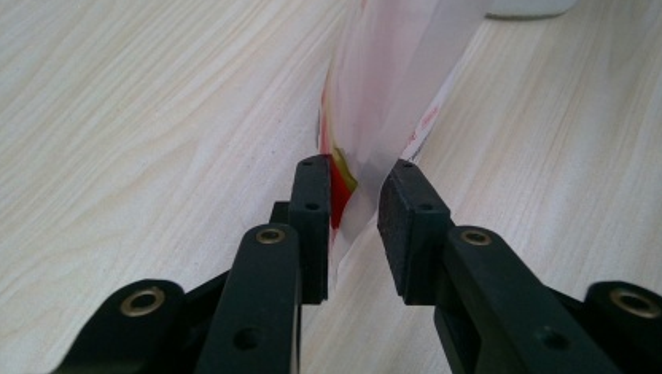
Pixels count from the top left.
The spot at pixel (163, 27) has a depth from the camera of 0.218 m.
The spot at pixel (115, 331) has a depth from the camera of 0.053 m.
The spot at pixel (309, 257) has a depth from the camera of 0.083 m.
The spot at pixel (323, 236) has a depth from the camera of 0.082 m.
The spot at pixel (253, 207) has a depth from the camera of 0.166 m.
The spot at pixel (15, 282) has a depth from the camera of 0.154 m.
